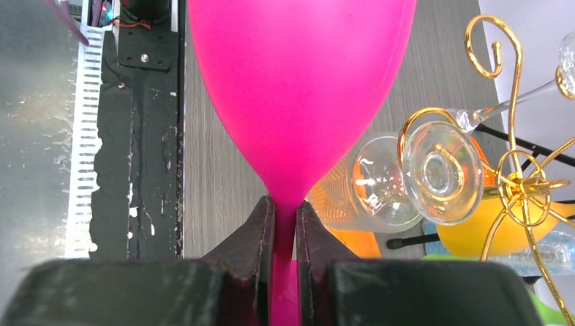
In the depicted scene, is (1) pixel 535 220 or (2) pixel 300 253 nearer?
(2) pixel 300 253

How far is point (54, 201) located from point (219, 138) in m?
0.222

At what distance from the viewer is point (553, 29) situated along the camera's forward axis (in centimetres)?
65.7

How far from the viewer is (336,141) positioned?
0.106m

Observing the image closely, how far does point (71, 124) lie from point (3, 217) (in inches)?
5.18

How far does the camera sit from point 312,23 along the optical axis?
85mm

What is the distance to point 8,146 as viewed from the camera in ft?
1.257

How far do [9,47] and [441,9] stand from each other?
82.0cm

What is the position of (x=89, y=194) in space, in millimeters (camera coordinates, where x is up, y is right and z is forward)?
(-40, -252, 403)

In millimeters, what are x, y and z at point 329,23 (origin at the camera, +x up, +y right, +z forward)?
(38, 11, 85)

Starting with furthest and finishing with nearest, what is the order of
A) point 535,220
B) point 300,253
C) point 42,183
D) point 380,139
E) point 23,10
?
1. point 23,10
2. point 42,183
3. point 535,220
4. point 380,139
5. point 300,253

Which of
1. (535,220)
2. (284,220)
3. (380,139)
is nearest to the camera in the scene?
(284,220)

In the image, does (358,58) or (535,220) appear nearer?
(358,58)

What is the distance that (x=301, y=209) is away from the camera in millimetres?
123

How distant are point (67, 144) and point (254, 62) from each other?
0.415 meters

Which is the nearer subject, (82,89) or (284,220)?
(284,220)

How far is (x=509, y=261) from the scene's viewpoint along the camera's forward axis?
1.494 ft

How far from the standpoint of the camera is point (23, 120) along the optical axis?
39.4 cm

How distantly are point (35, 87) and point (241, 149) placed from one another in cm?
43.1

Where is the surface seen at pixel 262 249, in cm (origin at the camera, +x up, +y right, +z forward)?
(-2.3, -0.7, 8.5)

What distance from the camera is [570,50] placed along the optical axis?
0.758 feet

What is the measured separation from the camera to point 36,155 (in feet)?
1.284
